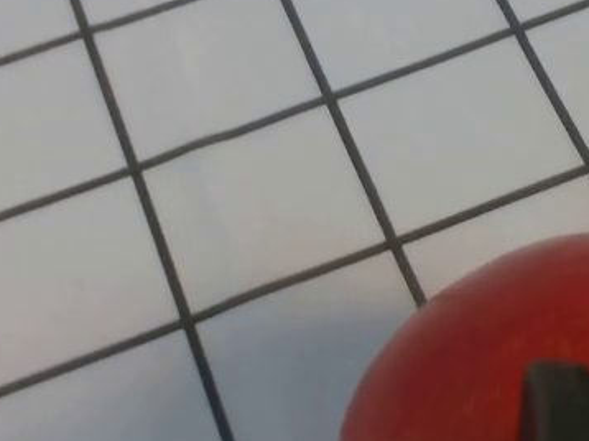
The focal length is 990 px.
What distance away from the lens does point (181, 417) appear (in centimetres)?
20.9

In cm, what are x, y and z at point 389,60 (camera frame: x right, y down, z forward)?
(2.2, -3.7, 23.1)

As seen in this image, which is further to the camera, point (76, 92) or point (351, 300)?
point (76, 92)

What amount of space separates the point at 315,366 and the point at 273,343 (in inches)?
0.41

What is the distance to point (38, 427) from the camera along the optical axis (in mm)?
212

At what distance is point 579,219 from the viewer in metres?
0.213

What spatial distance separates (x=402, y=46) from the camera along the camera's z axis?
0.761 ft

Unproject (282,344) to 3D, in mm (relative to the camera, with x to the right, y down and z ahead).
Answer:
(-3, 26, 211)

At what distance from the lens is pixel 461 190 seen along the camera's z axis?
219mm

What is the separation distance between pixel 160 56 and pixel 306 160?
0.148ft

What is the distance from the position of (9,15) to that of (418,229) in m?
0.114

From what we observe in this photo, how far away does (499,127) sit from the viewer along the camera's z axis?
0.222 m

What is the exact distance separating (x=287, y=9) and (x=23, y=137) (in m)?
0.069

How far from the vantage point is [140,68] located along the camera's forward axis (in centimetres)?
23.9

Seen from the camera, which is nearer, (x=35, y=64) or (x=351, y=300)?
(x=351, y=300)

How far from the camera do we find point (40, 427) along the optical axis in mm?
212
